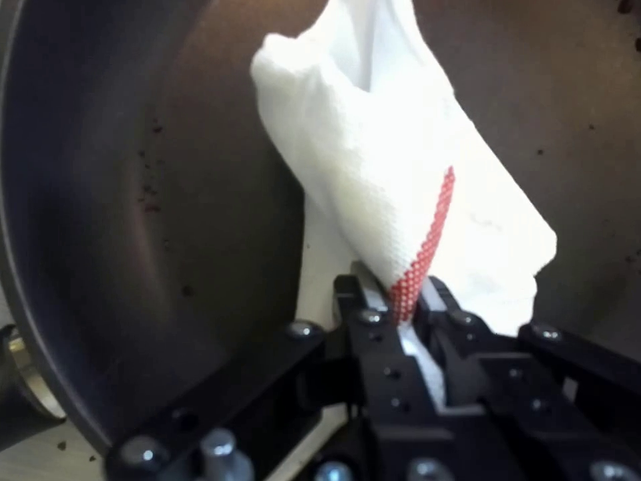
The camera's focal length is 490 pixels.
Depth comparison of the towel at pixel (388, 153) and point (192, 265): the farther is point (192, 265).
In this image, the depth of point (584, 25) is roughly 211 mm.
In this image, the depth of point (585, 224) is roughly 226 mm.
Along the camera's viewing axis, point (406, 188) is 139 mm out.
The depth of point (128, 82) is 199 mm.
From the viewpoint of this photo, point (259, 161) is 211 mm away.
